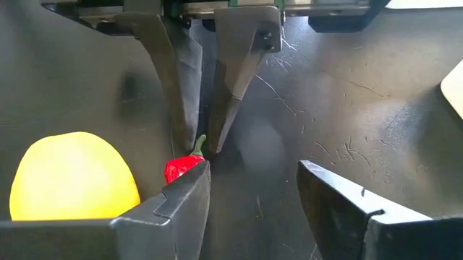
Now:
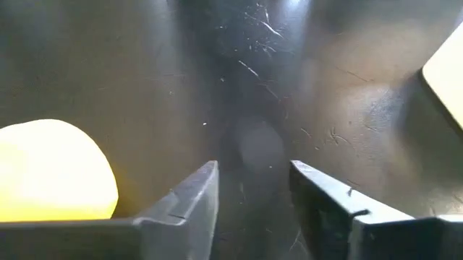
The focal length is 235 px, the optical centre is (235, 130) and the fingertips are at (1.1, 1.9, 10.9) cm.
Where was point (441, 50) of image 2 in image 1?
[461, 66]
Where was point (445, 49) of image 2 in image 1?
out of view
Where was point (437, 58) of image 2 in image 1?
[456, 74]
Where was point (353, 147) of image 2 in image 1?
[369, 163]
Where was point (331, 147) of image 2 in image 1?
[347, 163]
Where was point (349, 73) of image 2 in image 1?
[364, 88]
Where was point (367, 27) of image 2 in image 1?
[382, 43]
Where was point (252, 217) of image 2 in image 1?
[268, 230]
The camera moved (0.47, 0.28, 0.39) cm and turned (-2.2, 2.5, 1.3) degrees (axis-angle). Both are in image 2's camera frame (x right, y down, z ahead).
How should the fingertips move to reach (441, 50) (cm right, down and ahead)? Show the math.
Match in image 1: (461, 66)
Lens distortion: small
Corrected for the turn = (461, 66) rotated by (2.2, -2.5, -1.3) degrees = (443, 54)
Shift in y = 54 - 50 = 4 px, too small to triangulate
Estimated depth ~ 19.8 cm
Right of the camera ~ 17.6 cm
Down from the camera ~ -6.9 cm
From the fingertips = (right, down, depth) - fingertips = (17.6, -6.9, 19.8) - (1.1, 1.9, 10.9) = (16.5, -8.8, 8.9) cm
Would the fingertips close on that exact spot? no
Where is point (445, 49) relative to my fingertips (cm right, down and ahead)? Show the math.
Match in image 1: out of view, so can't triangulate
Estimated depth ~ 19.4 cm
Right of the camera ~ 17.5 cm
Down from the camera ~ -6.8 cm
From the fingertips = (right, down, depth) - fingertips = (17.5, -6.8, 19.4) - (1.1, 1.9, 10.9) = (16.4, -8.7, 8.5) cm
Would the fingertips close on that exact spot? no
